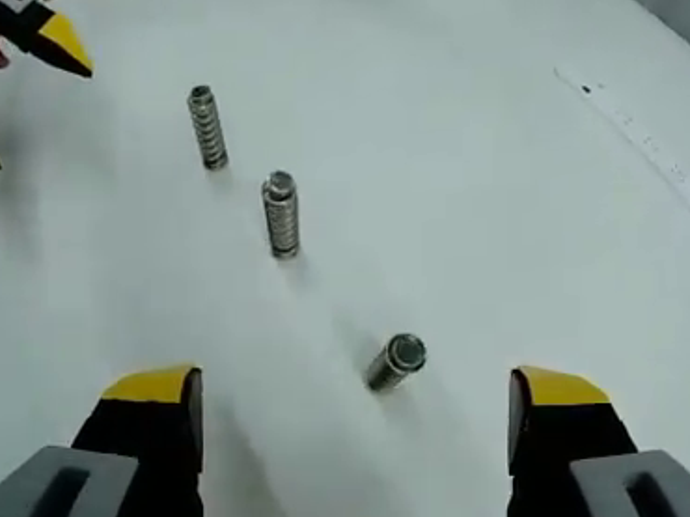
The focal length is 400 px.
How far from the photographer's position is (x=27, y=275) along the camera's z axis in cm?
18.4

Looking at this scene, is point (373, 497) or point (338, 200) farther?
point (338, 200)

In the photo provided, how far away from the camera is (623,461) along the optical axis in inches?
2.20

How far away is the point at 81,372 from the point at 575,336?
0.893ft

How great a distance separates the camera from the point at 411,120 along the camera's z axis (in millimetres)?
275

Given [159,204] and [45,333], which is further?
[159,204]

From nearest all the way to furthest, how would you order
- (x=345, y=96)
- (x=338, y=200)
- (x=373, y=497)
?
(x=373, y=497), (x=338, y=200), (x=345, y=96)

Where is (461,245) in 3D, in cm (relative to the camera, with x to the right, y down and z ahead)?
(6.9, -0.7, 22.6)

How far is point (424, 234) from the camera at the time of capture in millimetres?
227

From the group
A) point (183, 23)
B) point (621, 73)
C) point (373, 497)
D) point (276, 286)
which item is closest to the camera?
point (373, 497)

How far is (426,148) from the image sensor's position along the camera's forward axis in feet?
0.860

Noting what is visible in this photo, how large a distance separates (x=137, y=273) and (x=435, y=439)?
0.176 meters

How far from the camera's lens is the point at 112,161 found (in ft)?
0.759

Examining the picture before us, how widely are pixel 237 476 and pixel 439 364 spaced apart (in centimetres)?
11.1

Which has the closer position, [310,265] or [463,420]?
[463,420]

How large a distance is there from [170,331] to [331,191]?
4.86 inches

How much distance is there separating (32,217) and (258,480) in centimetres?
21.5

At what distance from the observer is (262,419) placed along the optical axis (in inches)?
6.69

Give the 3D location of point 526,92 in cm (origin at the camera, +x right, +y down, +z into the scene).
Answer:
(17.0, -14.8, 31.4)

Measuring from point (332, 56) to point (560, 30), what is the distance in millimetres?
341

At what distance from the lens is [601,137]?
0.298 metres

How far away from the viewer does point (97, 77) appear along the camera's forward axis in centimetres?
27.4

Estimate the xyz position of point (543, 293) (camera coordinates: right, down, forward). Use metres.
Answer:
(0.118, 0.024, 0.215)
